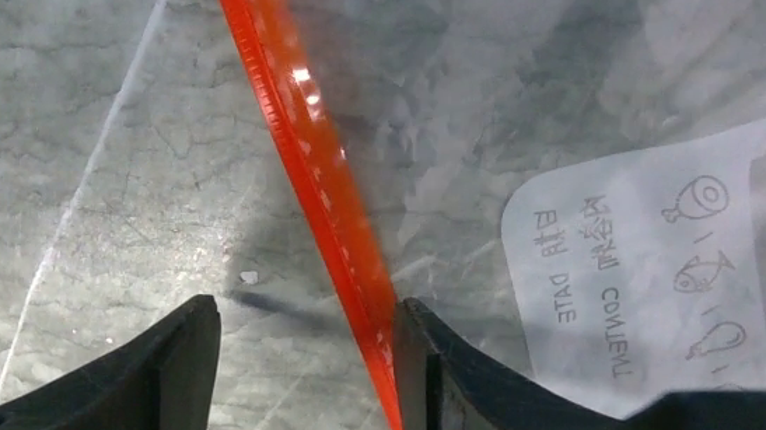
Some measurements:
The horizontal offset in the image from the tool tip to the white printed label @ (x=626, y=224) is 7.3 centimetres to the right.
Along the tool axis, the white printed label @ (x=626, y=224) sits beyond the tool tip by 0.8 centimetres.
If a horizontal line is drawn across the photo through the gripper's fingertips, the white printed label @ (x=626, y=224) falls above it.
